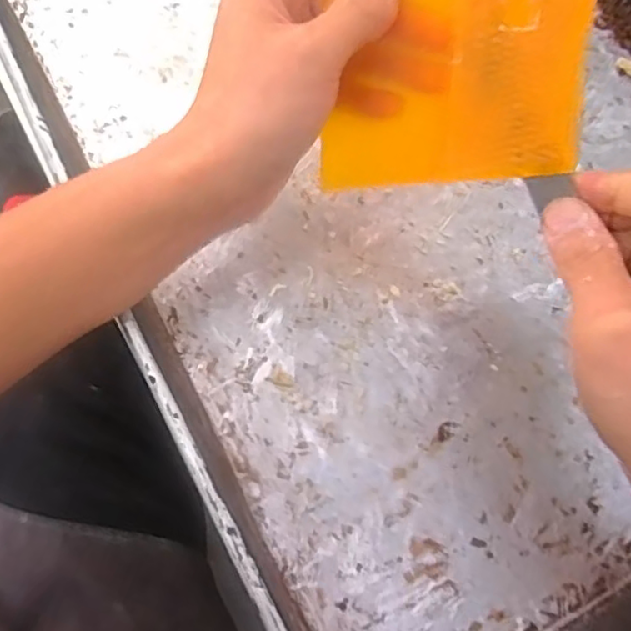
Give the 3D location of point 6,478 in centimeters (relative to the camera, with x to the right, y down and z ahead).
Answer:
(-21.2, 11.0, 42.8)

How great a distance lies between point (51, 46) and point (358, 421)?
306 mm

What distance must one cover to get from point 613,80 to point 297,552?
0.355 metres

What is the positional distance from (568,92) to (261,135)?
0.129 metres

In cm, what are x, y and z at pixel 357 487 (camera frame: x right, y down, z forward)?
(2.0, 8.7, 34.3)

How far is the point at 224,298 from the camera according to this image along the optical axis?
0.362 metres

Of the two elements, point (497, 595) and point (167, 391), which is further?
point (497, 595)

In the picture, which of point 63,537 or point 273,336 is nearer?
point 273,336

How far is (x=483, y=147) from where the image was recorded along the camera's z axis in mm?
285

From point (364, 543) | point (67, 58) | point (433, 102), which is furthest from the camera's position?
point (67, 58)

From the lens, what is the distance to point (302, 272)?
1.214 ft

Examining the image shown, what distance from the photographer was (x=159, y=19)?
1.341 ft

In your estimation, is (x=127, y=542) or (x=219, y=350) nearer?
(x=219, y=350)

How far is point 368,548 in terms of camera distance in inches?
13.20

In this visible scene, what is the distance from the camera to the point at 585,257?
27.5cm

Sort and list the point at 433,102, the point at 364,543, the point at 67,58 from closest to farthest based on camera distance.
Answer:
the point at 433,102
the point at 364,543
the point at 67,58

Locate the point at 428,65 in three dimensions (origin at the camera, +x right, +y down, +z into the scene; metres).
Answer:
(0.049, -0.111, 0.282)

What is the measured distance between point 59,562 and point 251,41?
1.132ft

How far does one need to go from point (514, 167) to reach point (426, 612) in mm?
216

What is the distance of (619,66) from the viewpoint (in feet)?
1.432

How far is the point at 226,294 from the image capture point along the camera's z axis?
14.29 inches

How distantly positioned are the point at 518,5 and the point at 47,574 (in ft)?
1.375

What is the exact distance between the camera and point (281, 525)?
0.332m
